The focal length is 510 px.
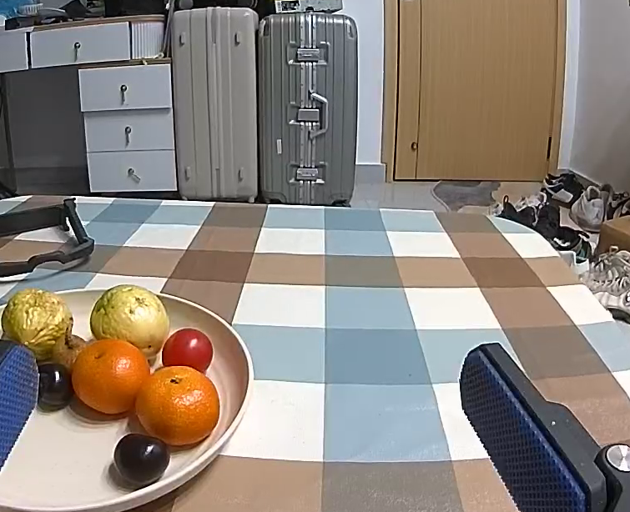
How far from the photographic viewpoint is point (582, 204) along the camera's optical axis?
6.023ft

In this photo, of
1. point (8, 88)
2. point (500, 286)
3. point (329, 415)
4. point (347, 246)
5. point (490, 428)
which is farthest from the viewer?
point (8, 88)

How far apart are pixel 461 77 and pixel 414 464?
229.8 centimetres

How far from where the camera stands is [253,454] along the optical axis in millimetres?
243

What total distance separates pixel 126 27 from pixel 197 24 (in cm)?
26.6

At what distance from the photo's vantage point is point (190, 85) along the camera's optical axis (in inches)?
65.91

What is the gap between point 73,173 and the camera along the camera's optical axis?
213.6cm

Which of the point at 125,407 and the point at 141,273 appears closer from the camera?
the point at 125,407

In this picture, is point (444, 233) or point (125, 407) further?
point (444, 233)

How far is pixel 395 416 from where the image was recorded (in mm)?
274

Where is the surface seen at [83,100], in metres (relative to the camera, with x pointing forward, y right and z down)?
(1.659, -0.831, -0.558)

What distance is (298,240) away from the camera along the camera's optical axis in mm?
510

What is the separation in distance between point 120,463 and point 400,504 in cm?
12.8

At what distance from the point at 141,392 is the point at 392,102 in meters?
2.212

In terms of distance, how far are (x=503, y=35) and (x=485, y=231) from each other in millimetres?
2047

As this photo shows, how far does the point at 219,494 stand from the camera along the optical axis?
21.6 centimetres

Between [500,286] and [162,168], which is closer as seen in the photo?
[500,286]

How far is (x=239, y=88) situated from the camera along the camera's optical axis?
5.557 feet

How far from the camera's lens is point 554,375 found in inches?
11.98

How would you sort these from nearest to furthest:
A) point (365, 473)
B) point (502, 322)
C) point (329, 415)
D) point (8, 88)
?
point (365, 473) < point (329, 415) < point (502, 322) < point (8, 88)

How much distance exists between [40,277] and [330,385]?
27.7 cm

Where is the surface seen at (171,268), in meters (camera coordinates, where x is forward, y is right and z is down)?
(0.440, -0.126, 0.012)

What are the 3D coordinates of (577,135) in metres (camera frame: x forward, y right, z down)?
(2.319, 1.352, -0.573)
